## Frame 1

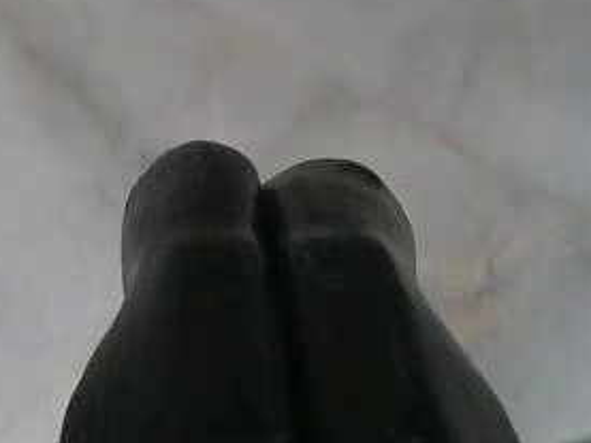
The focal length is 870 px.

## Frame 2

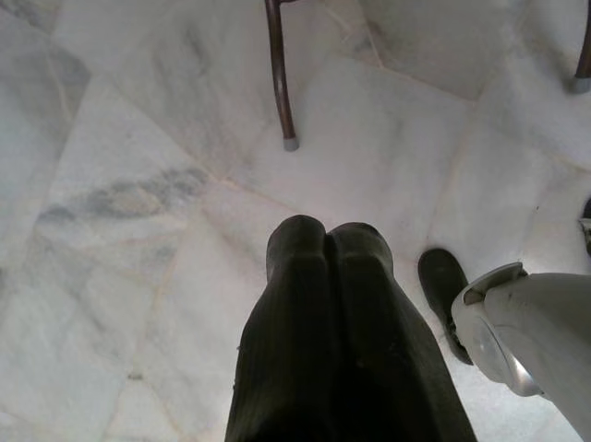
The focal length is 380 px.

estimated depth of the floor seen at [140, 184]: 721 mm
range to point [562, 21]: 581 mm
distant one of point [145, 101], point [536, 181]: point [145, 101]
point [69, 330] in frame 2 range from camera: 759 mm
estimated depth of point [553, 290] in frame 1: 671 mm
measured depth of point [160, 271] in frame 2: 714 mm
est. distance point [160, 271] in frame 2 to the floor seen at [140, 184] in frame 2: 170 mm
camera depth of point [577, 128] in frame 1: 677 mm
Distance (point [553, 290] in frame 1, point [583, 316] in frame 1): 27 mm
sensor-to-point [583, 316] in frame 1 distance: 669 mm
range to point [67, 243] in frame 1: 686 mm
